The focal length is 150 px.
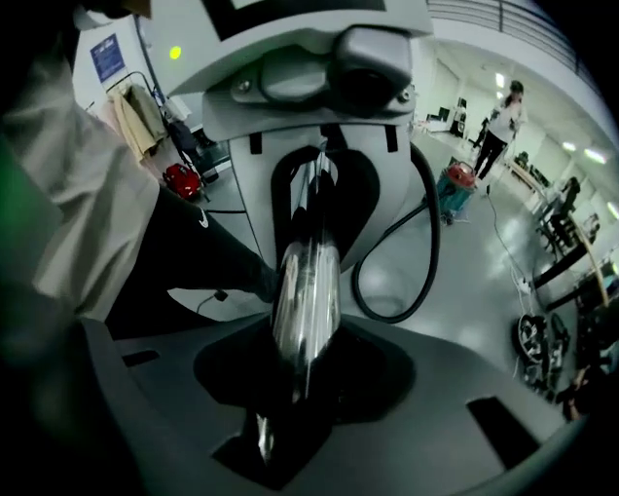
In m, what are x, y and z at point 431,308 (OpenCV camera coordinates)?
(0.736, 0.368, 0.712)

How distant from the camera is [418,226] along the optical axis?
1052mm

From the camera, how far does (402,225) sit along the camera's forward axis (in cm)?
107.4

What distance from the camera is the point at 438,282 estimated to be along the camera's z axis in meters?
0.792

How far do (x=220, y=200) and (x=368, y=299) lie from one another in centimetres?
169.1

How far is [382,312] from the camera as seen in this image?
0.747 metres

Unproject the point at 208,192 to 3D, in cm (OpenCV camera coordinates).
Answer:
(-128.3, -70.3, 158.3)

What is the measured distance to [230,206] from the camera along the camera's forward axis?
4.456ft

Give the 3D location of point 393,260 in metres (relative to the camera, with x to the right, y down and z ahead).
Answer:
(0.567, 0.088, 0.918)

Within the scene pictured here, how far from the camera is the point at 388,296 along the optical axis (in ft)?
2.597

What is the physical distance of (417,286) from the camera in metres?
0.802

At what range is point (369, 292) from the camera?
82.1 centimetres

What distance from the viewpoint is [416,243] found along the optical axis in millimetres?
971
